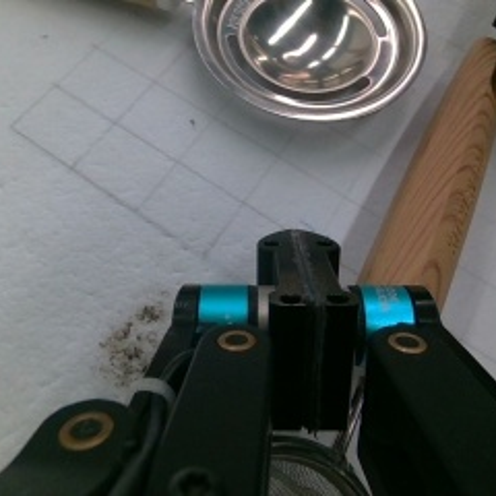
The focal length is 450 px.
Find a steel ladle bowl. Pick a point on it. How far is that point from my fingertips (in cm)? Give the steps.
Where the fingertips would meet: pixel (288, 277), depth ≈ 11.4 cm
Steel ladle bowl: pixel (319, 58), depth ≈ 14.0 cm
Ahead = object depth − fingertip depth = 14.0 − 11.4 = 2.6 cm
Right of the fingertips ≈ 1.2 cm
Down from the fingertips ≈ -6.7 cm
Total distance = √(ahead² + right² + down²) = √(2.6² + 1.2² + (-6.7)²) = 7.3 cm
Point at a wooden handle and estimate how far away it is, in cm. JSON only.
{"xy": [412, 259], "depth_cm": 10.3}
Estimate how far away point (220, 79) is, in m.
0.133
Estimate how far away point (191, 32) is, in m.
0.154
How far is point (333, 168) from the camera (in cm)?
14.0
